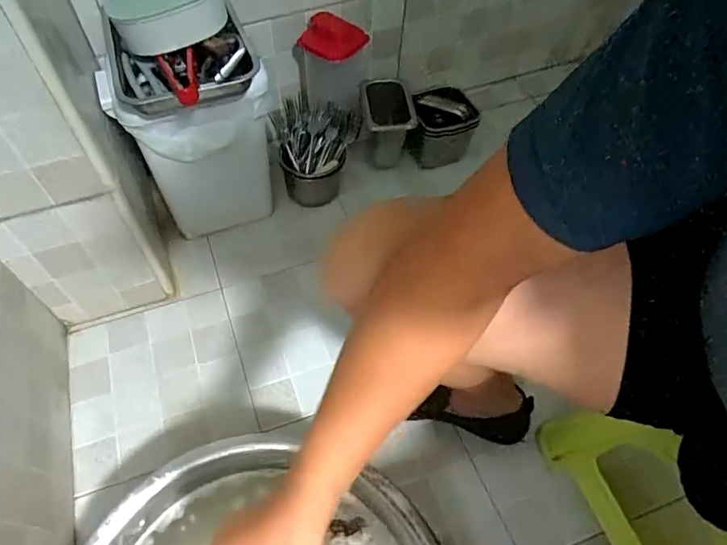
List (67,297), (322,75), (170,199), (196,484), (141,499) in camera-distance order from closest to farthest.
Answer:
(141,499), (196,484), (67,297), (170,199), (322,75)

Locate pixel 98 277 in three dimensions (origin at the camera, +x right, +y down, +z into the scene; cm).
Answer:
(-45.8, 0.9, 78.7)

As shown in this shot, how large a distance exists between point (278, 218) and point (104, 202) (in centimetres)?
39.5

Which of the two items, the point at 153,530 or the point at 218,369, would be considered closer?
the point at 153,530

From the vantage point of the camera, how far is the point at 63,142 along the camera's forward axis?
584 millimetres

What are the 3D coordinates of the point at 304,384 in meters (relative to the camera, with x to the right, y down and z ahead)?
(-0.105, 0.195, 0.828)

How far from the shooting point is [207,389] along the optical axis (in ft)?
2.592

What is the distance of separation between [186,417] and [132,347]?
0.589 ft

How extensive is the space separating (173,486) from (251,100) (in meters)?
0.595

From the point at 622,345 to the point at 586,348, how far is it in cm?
2.8

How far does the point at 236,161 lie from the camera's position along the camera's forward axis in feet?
2.777

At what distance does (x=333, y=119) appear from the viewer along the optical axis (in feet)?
3.316

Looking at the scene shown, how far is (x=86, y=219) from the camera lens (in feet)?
2.268

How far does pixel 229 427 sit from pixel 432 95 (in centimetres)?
81.6

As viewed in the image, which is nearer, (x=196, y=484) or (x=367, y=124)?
(x=196, y=484)

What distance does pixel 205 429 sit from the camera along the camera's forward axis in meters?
0.754

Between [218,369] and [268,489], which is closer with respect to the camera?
[268,489]

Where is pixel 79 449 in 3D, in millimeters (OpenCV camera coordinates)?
(-457, 285, 729)

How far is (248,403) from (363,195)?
538mm

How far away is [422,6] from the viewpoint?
1.057 metres

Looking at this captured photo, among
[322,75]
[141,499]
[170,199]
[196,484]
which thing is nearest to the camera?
[141,499]

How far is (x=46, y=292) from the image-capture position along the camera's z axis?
755 millimetres

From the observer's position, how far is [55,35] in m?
0.815
